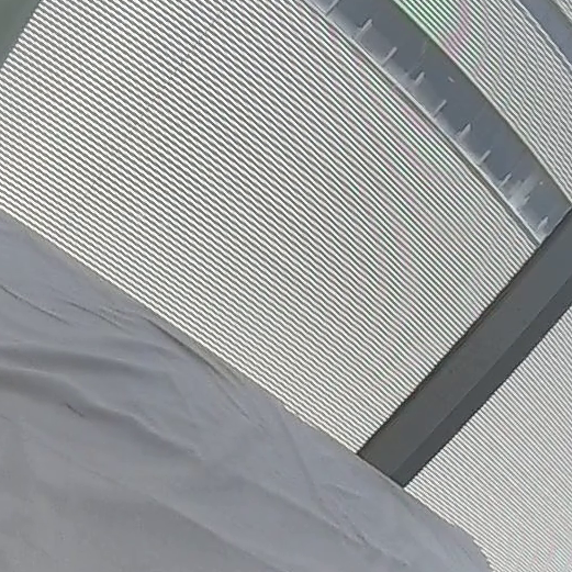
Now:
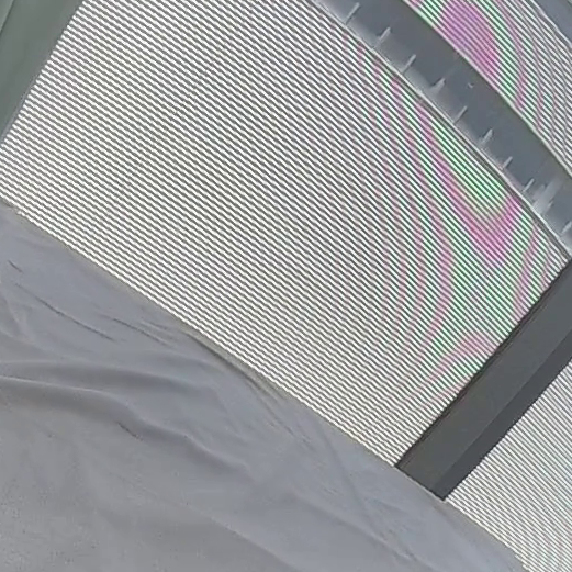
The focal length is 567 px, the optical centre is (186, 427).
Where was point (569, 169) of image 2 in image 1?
[542, 161]
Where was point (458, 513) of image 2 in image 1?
[417, 500]
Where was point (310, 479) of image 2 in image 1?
[262, 462]
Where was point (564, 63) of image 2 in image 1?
[532, 58]
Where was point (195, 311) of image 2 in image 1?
[159, 297]
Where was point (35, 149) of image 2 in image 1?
[2, 133]
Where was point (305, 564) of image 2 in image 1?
[248, 544]
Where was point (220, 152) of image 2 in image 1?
[184, 140]
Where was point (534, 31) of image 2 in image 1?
[502, 26]
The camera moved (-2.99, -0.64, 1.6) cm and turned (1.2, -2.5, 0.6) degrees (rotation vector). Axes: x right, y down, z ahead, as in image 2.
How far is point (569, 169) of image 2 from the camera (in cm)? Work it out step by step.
In image 1: (542, 161)
Lens distortion: too large to triangulate
Estimated depth ~ 116.6 cm
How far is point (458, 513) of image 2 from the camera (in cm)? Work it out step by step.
In image 1: (417, 500)
Lens distortion: too large to triangulate
Estimated depth ~ 138.7 cm
